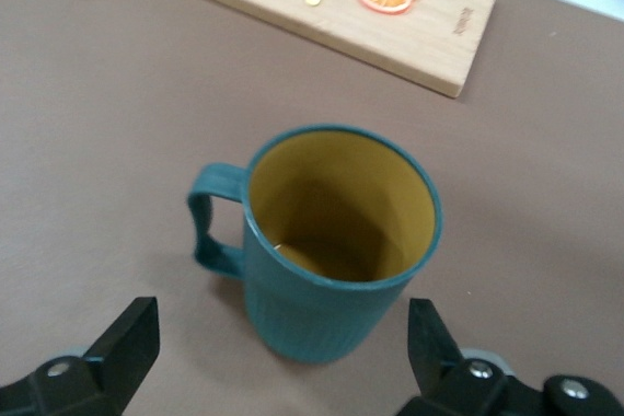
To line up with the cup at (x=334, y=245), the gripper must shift right.
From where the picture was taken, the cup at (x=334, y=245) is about 26.1 centimetres away.
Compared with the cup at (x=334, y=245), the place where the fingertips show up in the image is lower.
